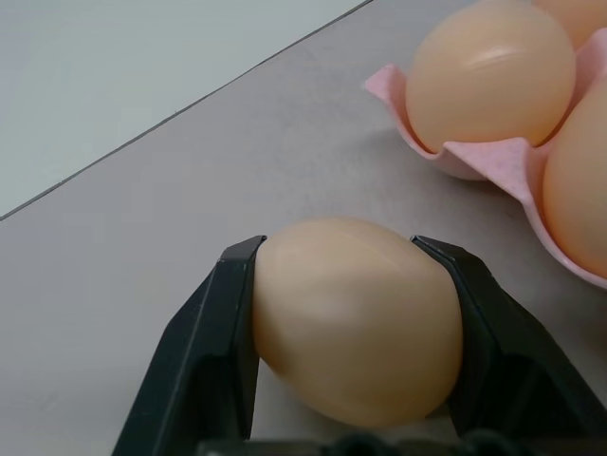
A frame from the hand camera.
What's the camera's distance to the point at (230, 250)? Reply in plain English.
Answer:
Depth: 8.6 centimetres.
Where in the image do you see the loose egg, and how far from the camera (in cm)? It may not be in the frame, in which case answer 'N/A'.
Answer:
(357, 317), 6.5 centimetres
